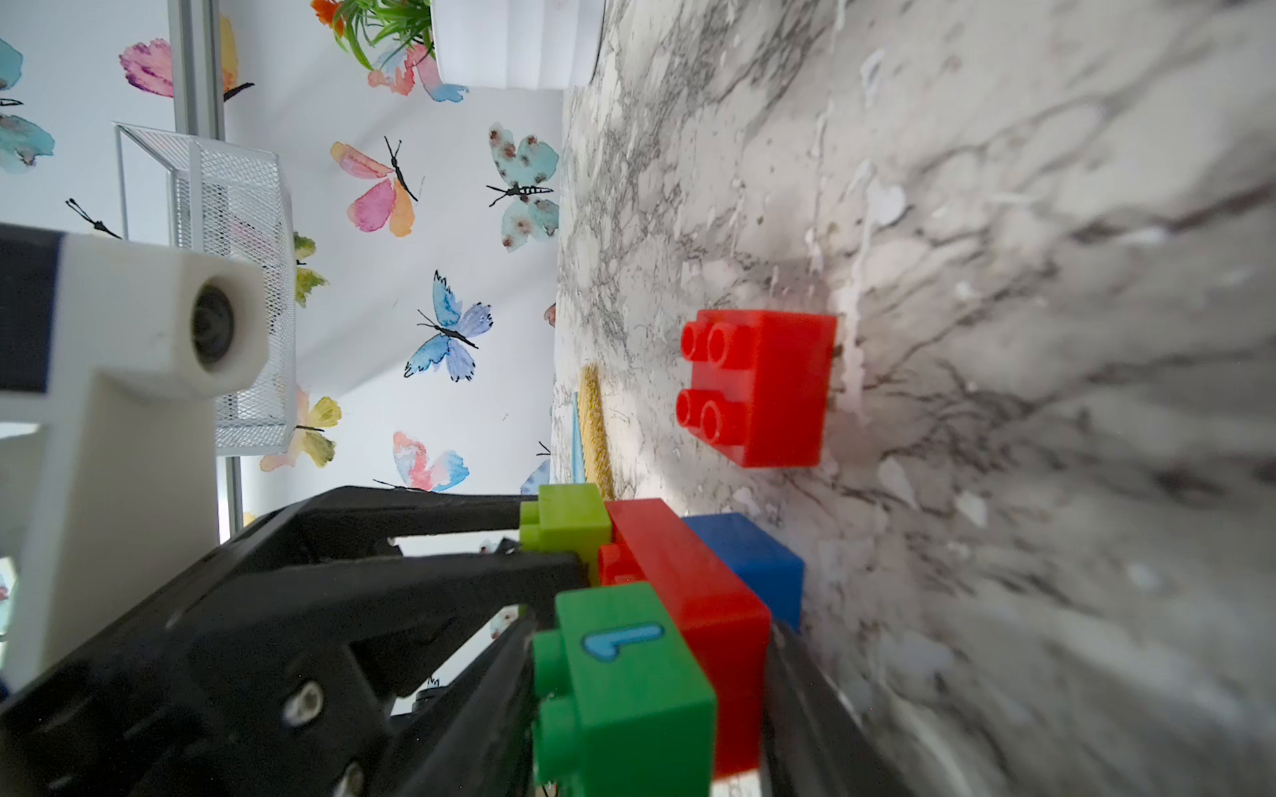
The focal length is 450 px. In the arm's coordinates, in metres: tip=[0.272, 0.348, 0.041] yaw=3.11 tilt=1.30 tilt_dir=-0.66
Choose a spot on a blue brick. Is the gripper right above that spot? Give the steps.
Blue brick: pixel (749, 559)
Where the gripper would land: (643, 650)
Offset right in the image: about -0.001 m
Offset up in the image: about 0.016 m
Image right, in the arm's axes = (cos(yaw), sin(yaw)) = (cos(3.11), sin(3.11)) = (-1.000, 0.032)
Image up, in the arm's axes = (-sin(yaw), cos(yaw)) = (-0.032, -1.000)
Move = offset right * image right + offset up * image up = -0.001 * (-1.000, 0.032) + 0.016 * (-0.032, -1.000) = (0.000, -0.016) m
Goal = tip + move = (0.272, 0.348) + (0.000, -0.016) = (0.272, 0.332) m
Distance to move = sqrt(0.000^2 + (-0.016)^2) = 0.016 m
Lined up (within 0.02 m)? 0.016 < 0.02, so yes
